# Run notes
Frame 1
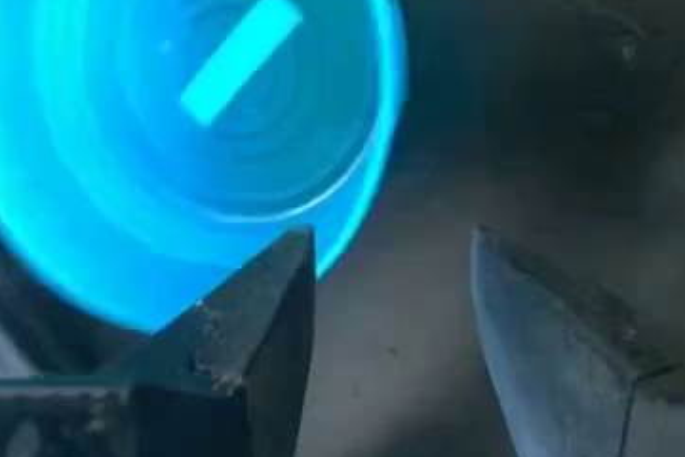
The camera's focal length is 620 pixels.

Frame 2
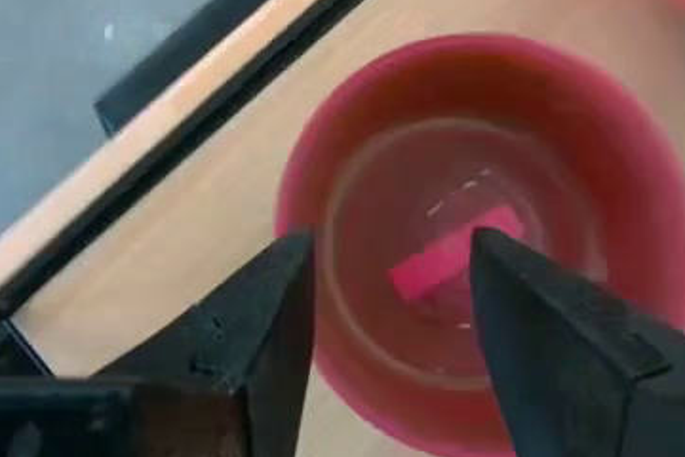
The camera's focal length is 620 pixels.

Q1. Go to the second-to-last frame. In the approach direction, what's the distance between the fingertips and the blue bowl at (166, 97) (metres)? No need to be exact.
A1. 0.09

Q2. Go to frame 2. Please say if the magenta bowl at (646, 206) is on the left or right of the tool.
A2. right

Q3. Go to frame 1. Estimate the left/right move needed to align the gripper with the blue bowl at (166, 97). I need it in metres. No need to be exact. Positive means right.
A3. -0.06

